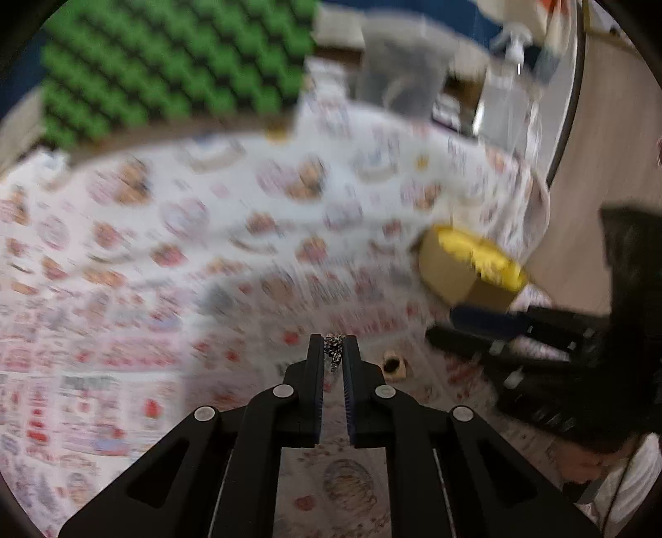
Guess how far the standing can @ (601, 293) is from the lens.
I can't spot any standing can.
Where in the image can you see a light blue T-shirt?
I don't see any light blue T-shirt in this image.
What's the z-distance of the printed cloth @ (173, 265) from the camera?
Estimated at 190 millimeters.
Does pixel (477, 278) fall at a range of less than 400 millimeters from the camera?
yes
